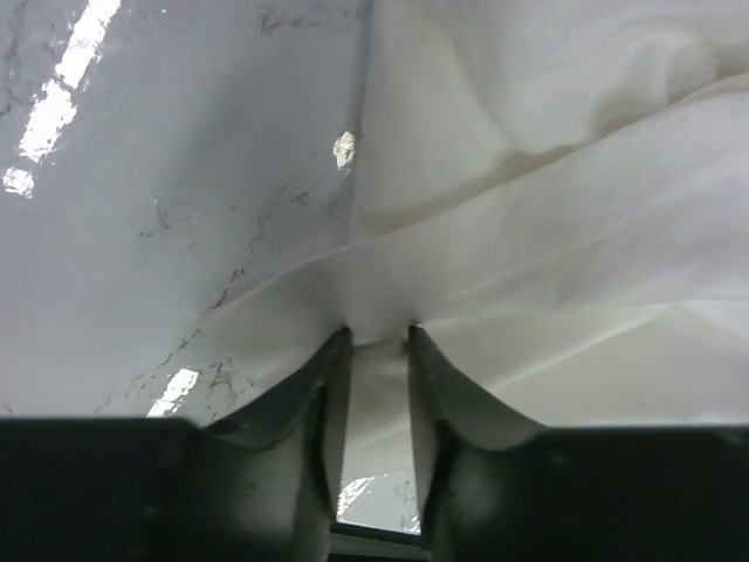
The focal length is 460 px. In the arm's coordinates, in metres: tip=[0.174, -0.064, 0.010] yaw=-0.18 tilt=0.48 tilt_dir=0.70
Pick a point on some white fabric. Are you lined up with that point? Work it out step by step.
White fabric: at (550, 216)
Where the gripper would land: (376, 340)
Offset right in the picture ≈ 0.051 m
Offset up in the picture ≈ 0.041 m
Picture right, in the arm's axes = (cos(yaw), sin(yaw)) = (cos(-0.18), sin(-0.18)) = (0.984, -0.179)
Picture up, in the arm's axes = (-sin(yaw), cos(yaw)) = (0.179, 0.984)
Move = offset right · picture right + offset up · picture up = 0.051 · (0.984, -0.179) + 0.041 · (0.179, 0.984) = (0.058, 0.031) m
Target = tip + move = (0.174, -0.064) + (0.058, 0.031) = (0.232, -0.033) m
Length of the move = √(0.058² + 0.031²) = 0.066 m
Lined up (within 0.02 m)? 0.066 ≥ 0.02, so no
